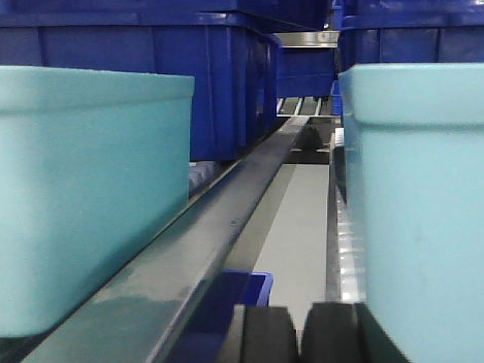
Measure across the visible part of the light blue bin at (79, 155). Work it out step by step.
Physical size ≈ 11.2 cm
Endpoints: (79, 70), (79, 301)
Apparent size = 301 - 70 = 231 px
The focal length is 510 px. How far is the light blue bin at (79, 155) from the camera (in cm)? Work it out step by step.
Distance = focal length · physical size / apparent size = 510 · 11.2 / 231 = 24.7 cm
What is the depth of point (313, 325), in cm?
10.3
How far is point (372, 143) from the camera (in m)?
0.199
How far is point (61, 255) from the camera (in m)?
0.240
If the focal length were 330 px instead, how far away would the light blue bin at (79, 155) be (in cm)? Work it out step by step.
Distance = focal length · physical size / apparent size = 330 · 11.2 / 231 = 16.0 cm
